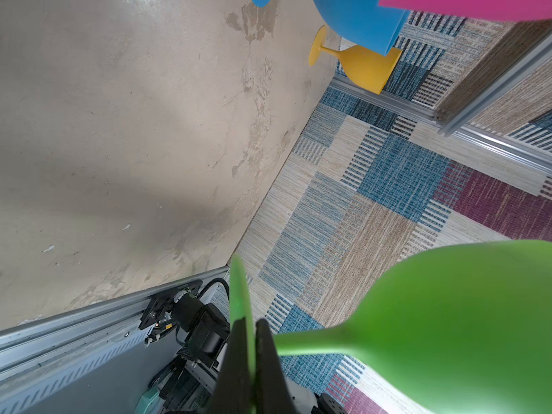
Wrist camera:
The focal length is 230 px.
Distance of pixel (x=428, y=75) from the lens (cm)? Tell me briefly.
Depth: 67.6 centimeters.
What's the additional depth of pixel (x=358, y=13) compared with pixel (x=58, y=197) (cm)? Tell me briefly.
Just about 5.0 centimeters.
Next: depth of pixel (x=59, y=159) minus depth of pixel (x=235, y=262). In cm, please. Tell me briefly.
By about 5.2 centimeters.
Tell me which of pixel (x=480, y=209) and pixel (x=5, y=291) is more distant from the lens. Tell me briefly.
Pixel (x=480, y=209), it's more distant.
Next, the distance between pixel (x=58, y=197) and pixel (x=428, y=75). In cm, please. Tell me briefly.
That's roughly 84.5 centimeters.
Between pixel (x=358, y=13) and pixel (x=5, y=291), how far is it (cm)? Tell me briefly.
It comes to 39.5 centimeters.
